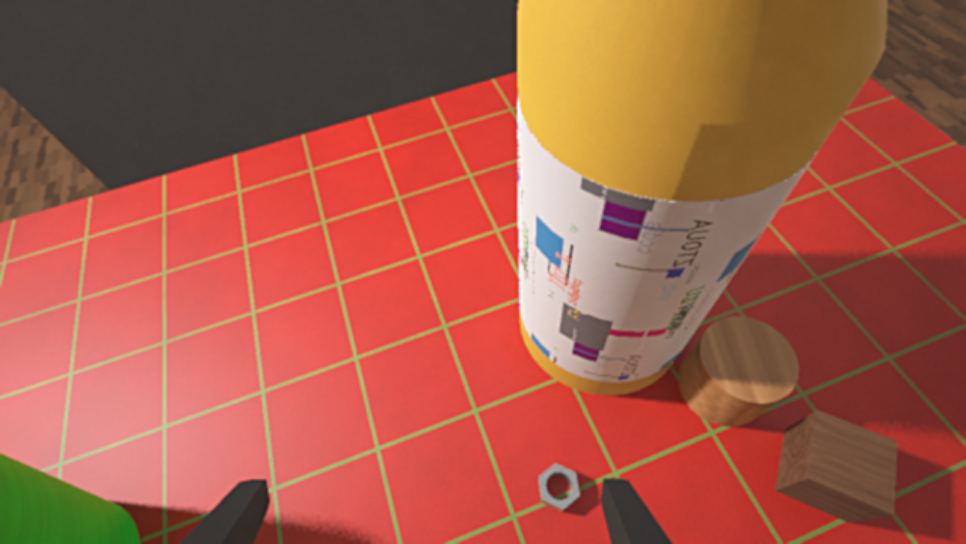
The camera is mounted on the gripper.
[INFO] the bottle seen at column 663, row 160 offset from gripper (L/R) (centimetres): 4 to the right
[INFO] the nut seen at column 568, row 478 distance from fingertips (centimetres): 6
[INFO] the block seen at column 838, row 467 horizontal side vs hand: right
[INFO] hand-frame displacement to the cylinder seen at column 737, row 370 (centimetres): 10 to the right, then 1 up, then 4 forward
